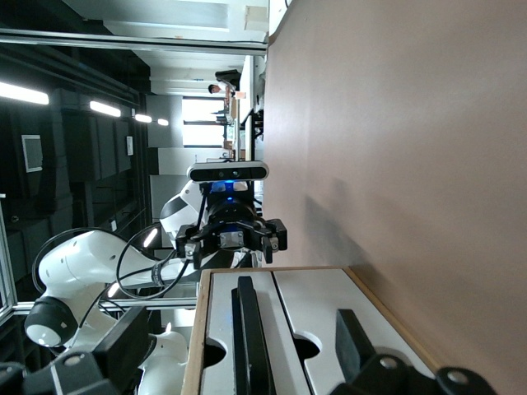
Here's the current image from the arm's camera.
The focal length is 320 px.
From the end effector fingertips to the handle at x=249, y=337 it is 7.6 centimeters.
